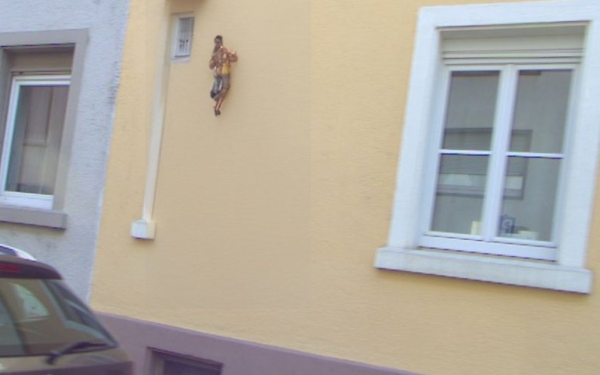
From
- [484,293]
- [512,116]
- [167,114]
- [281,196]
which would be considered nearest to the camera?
[484,293]

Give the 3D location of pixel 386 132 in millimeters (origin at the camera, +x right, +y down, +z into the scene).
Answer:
(649, -398, 5879)

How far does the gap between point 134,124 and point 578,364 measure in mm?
4217

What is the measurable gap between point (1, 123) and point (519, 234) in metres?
5.35

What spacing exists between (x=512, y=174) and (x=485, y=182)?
21 cm

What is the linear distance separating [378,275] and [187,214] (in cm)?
196

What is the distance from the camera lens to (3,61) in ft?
25.7

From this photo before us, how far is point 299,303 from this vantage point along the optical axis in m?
5.93

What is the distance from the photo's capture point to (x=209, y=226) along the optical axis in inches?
261

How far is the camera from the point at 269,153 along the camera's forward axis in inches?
270

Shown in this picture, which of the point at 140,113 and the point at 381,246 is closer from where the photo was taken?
the point at 381,246

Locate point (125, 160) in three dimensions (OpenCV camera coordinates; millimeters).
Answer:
(-1640, -245, 6904)

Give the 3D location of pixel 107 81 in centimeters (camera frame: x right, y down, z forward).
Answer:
(-185, -97, 711)

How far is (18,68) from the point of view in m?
7.88

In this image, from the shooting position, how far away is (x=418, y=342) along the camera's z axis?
5496mm

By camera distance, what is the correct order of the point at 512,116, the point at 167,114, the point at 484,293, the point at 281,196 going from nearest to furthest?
the point at 484,293, the point at 512,116, the point at 281,196, the point at 167,114

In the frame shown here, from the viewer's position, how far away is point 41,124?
8299mm

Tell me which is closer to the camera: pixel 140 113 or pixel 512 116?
pixel 512 116

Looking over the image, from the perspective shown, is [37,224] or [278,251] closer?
[278,251]

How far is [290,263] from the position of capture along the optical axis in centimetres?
602

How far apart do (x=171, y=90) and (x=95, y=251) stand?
1604mm

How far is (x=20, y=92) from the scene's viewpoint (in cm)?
791

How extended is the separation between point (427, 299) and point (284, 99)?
6.54 feet
